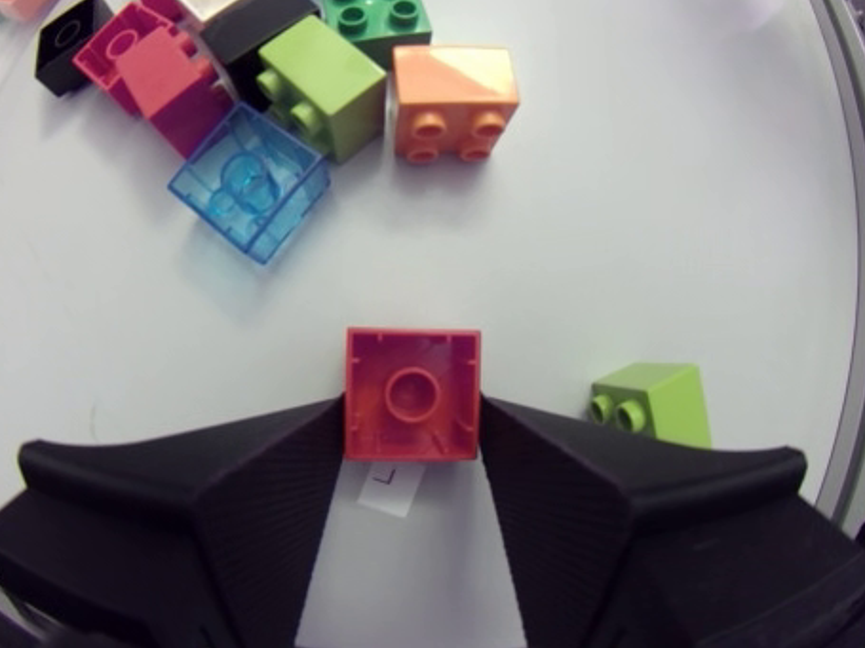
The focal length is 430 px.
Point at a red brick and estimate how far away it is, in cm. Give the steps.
Pixel: (413, 386)
Opposite edges: (412, 331), (412, 460)
Size in the image = 460 − 331 = 129 px
True size ≈ 3.0 cm
Depth = focal length × true size ÷ size in the image = 430 × 3.0 ÷ 129 = 10.0 cm
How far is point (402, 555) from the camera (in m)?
0.114
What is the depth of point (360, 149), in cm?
12.8
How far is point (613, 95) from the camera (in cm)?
13.9
